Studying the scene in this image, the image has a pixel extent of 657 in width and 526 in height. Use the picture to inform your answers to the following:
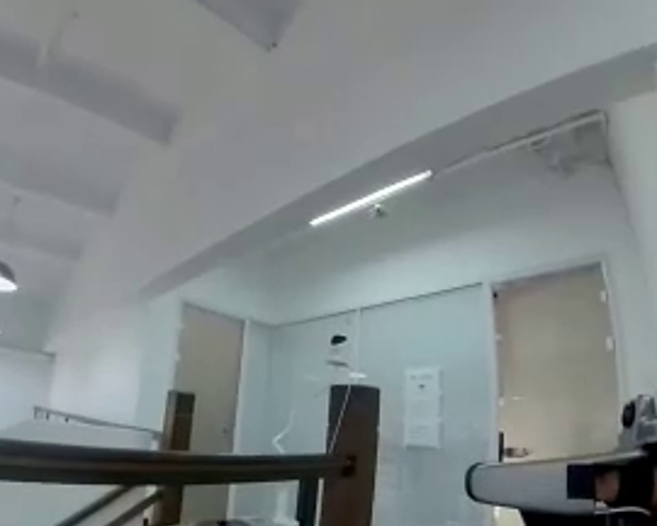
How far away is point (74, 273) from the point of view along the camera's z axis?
4.975 meters

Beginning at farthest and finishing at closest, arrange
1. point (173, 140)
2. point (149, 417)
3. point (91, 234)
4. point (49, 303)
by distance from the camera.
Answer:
point (49, 303), point (91, 234), point (173, 140), point (149, 417)

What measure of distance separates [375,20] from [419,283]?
7.735 ft

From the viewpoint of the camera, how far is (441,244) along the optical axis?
368.7 cm

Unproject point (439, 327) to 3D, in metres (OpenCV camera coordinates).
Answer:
(1.022, 0.562, 3.416)

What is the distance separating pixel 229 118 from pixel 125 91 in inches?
47.40

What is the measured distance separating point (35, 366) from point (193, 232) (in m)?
5.888

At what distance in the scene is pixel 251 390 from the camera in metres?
4.237

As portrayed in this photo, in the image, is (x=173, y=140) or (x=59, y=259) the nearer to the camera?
(x=173, y=140)

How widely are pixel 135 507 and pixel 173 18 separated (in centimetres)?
355.5

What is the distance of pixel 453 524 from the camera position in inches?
103.65

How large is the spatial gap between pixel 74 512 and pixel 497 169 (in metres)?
4.381

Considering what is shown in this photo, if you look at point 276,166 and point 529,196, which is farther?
point 529,196

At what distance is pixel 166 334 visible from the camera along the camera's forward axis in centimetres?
350.5

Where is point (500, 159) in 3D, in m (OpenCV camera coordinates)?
(1.627, -0.991, 3.562)

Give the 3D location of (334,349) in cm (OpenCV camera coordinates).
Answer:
(3.0, 32.4, 138.7)

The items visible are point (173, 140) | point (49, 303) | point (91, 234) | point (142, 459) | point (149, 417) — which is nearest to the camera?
point (142, 459)

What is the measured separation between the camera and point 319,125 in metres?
1.974

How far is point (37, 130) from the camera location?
9.914ft

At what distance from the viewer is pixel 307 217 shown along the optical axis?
2.072 meters

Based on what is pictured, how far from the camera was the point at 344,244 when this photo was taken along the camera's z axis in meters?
4.422

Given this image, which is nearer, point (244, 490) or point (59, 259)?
point (244, 490)

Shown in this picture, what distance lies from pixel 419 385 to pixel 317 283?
175.4cm
